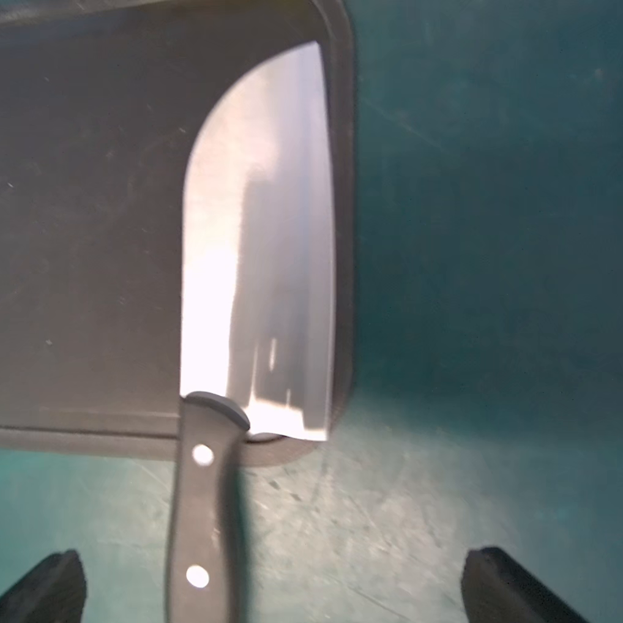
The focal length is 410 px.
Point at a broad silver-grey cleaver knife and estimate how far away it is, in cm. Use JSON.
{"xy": [258, 187], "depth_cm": 18.3}
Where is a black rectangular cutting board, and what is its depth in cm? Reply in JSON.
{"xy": [5, 128], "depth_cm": 21.1}
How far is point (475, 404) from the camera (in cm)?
17.1
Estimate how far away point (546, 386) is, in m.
0.165
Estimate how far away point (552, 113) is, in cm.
16.3
